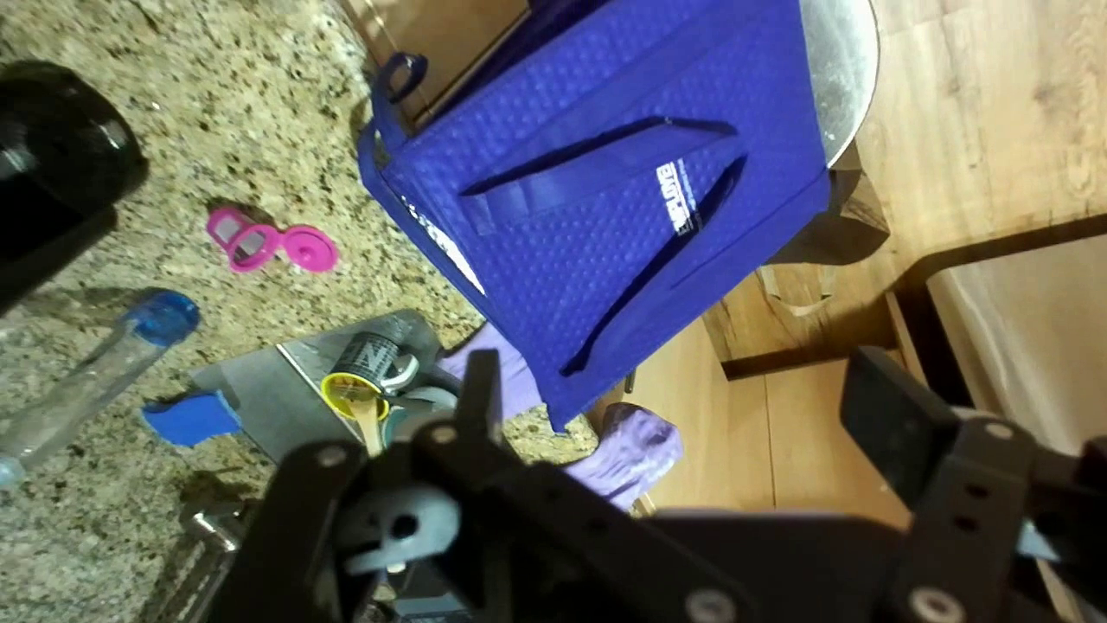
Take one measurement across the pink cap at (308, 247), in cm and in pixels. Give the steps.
True span ≈ 5.3 cm
Edges: (285, 235), (336, 262)
Apparent span = sqrt((336 - 285)^2 + (262 - 235)^2) = 58 px
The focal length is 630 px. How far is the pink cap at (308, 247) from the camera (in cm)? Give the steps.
Distance from the camera = focal length * true span / apparent span = 630 * 5.3 / 58 = 57.6 cm
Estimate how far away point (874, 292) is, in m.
1.42
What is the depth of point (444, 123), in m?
0.41
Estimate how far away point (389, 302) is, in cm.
63.9
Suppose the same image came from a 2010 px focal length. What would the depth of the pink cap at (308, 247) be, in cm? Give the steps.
Distance from the camera = focal length * true span / apparent span = 2010 * 5.3 / 58 = 183.7 cm
